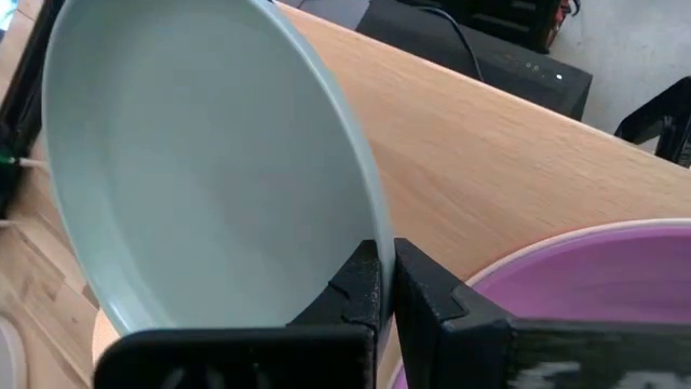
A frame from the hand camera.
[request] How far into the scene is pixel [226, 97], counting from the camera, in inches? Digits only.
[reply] 5.2
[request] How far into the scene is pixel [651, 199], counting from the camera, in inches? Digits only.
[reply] 5.7
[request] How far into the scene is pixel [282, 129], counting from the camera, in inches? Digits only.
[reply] 4.8
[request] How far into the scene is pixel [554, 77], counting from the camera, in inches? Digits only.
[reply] 24.5
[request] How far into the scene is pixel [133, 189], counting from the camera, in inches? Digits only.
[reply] 6.8
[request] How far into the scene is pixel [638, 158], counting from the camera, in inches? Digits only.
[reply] 5.8
